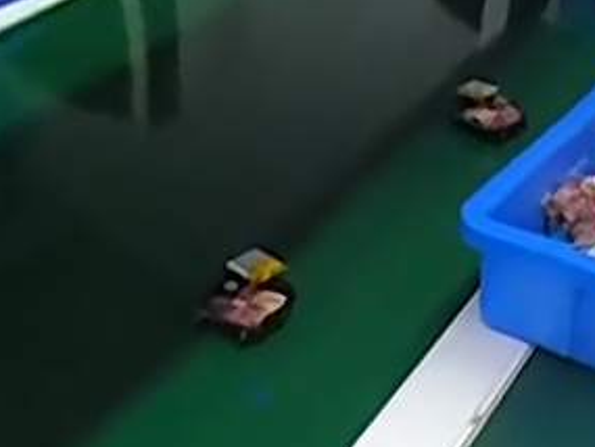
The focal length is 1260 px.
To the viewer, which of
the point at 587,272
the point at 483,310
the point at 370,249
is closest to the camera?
the point at 587,272

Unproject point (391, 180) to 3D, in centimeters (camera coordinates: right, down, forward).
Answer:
(5.5, -2.5, 74.2)

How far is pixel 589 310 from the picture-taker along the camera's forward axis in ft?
1.80

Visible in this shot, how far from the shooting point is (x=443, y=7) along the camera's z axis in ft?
6.83

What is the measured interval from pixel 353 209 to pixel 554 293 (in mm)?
206

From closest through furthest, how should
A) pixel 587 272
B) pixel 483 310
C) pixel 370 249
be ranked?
pixel 587 272 → pixel 483 310 → pixel 370 249

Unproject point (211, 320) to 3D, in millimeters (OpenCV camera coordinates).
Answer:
(-39, 45, 596)

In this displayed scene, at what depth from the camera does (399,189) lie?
74.3 cm

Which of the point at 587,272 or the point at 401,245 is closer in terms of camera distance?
the point at 587,272

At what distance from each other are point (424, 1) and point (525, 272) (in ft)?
5.18

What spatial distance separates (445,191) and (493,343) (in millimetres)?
169

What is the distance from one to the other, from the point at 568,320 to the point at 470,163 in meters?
0.21

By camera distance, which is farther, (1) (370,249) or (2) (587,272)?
(1) (370,249)

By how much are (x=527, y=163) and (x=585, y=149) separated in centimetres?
6.0

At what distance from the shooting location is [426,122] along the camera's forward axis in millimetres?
752

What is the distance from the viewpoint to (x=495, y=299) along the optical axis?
0.58 m

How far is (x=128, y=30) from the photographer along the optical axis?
247.9 centimetres

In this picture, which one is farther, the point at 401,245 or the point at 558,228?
the point at 401,245

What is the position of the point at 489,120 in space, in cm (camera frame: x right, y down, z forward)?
(11.8, -6.4, 77.0)

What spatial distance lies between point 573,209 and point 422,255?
0.13m

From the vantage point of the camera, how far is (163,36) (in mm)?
2471

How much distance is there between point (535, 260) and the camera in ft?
1.80

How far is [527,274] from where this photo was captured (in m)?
0.56
